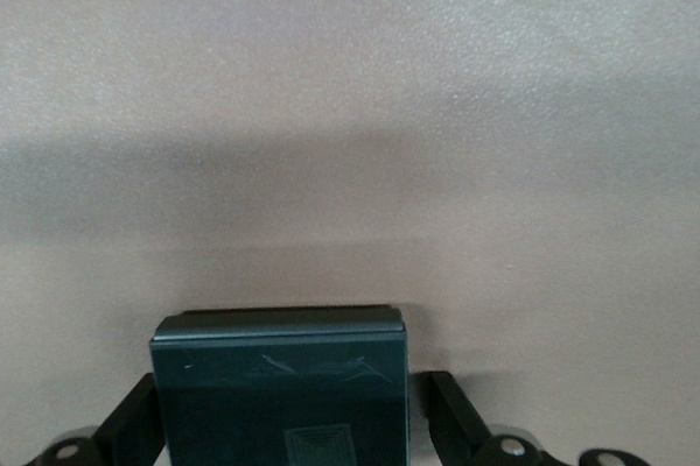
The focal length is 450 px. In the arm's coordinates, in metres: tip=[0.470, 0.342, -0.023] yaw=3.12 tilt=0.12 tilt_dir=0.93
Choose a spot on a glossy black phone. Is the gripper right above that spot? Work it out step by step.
Glossy black phone: at (281, 402)
Going straight down, the gripper lands at: (299, 380)
Offset right in the image ≈ -0.001 m
Offset up in the image ≈ 0.014 m (measured parallel to the ground, though from here the point appears below the landing spot)
Image right, in the arm's axes = (cos(yaw), sin(yaw)) = (cos(3.12), sin(3.12)) = (-1.000, 0.022)
Image up, in the arm's axes = (-sin(yaw), cos(yaw)) = (-0.022, -1.000)
Move = offset right × image right + offset up × image up = -0.001 × (-1.000, 0.022) + 0.014 × (-0.022, -1.000) = (0.001, -0.014) m
New position = tip + move = (0.470, 0.342) + (0.001, -0.014) = (0.471, 0.328) m
Length of the move = √(0.001² + (-0.014)²) = 0.014 m
Lined up (within 0.02 m)? 0.014 < 0.02, so yes
